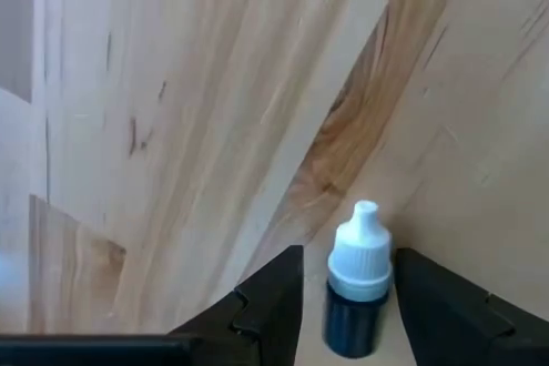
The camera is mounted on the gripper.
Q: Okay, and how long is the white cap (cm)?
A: 2.7 centimeters, roughly.
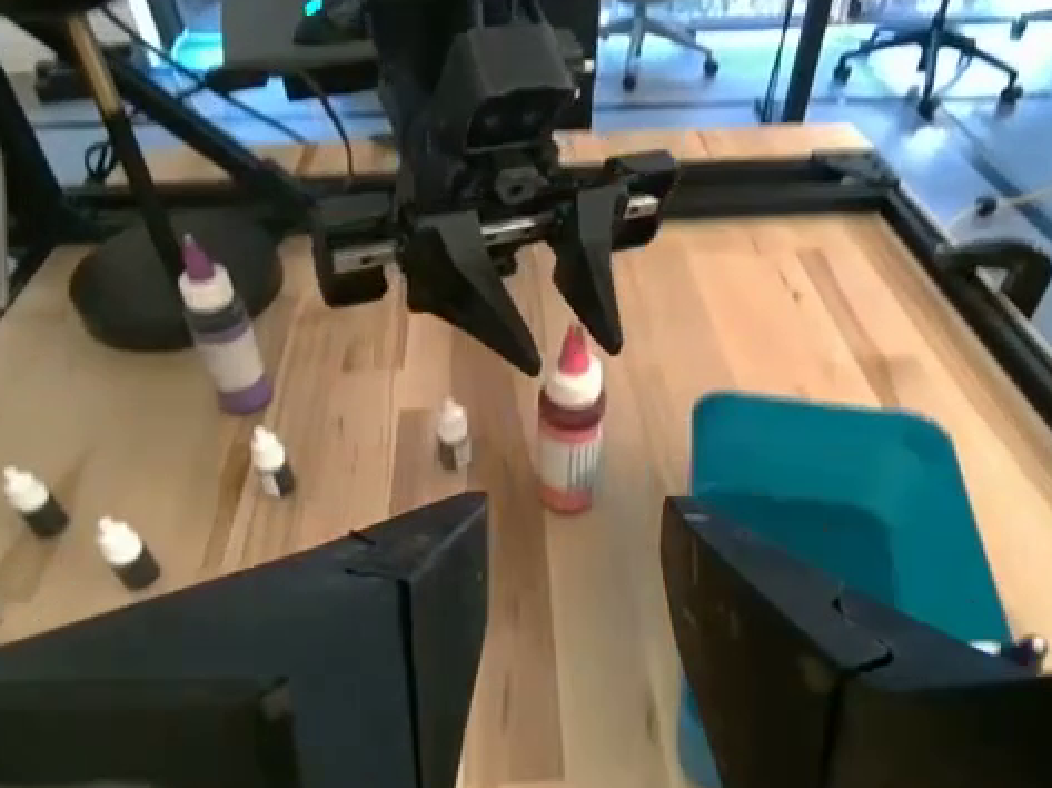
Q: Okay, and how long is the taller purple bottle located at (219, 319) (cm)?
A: 11.5 centimeters, roughly.
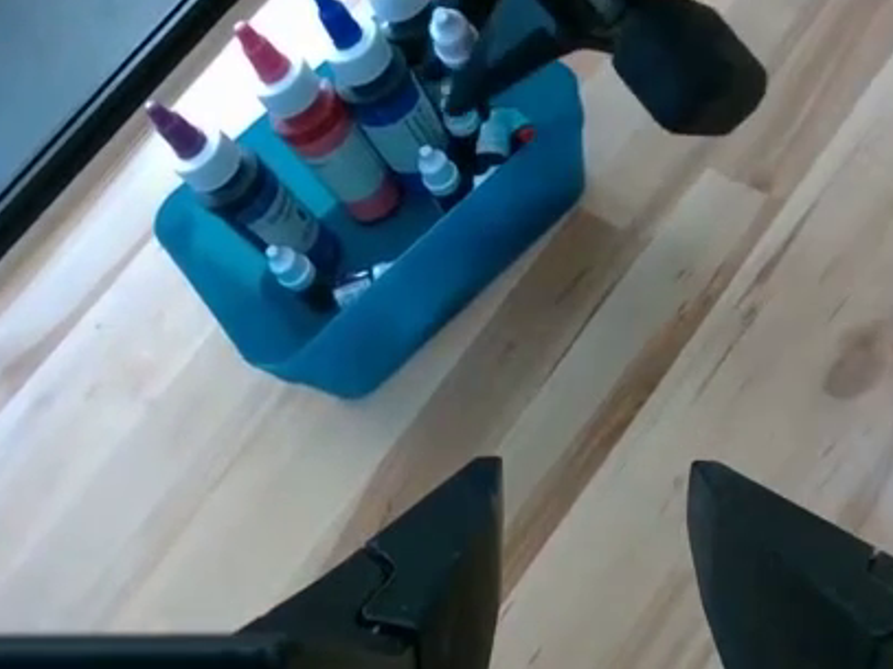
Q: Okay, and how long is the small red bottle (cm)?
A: 11.2 centimeters, roughly.
